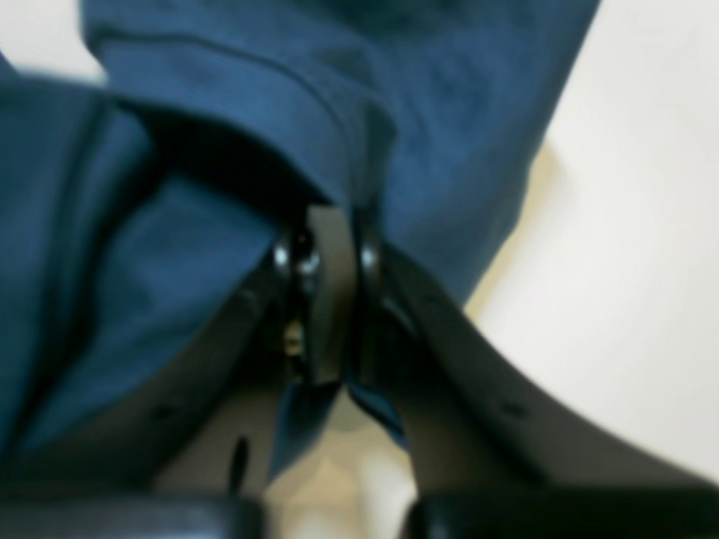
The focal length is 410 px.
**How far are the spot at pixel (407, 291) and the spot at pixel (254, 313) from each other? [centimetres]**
3 cm

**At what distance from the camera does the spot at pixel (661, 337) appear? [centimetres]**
17 cm

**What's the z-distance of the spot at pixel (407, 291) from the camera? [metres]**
0.09 m

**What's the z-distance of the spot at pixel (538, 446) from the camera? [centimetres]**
5 cm

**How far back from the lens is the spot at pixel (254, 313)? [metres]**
0.08 m

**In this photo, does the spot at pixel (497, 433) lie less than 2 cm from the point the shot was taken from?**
no

